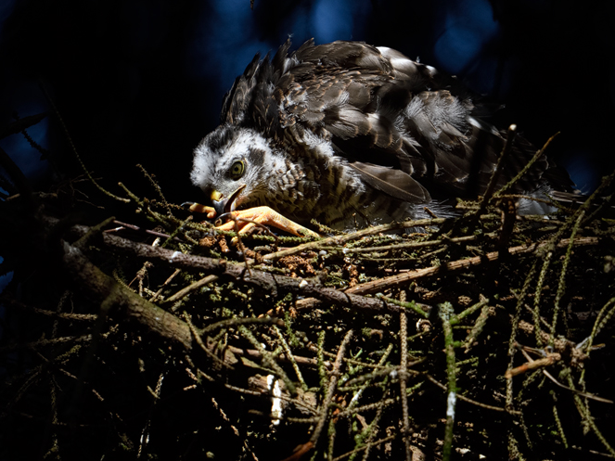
1. Which of these is closer to the viewer: the spot at pixel 584,286 or the spot at pixel 540,22?
the spot at pixel 584,286
2. How far off is the bird of prey from whoever took this picture in meters?
roughly 0.284 m
3. How far from the camera would you say the spot at pixel 140,9 is in meters?
roughly 0.313 m
4. Give an estimate of the distance between the bird of prey near 355,143 and the spot at pixel 540,22. Measure in meters.
roughly 0.127 m
5. Is distance camera to the spot at pixel 467,131 smaller than 0.4 m?
yes
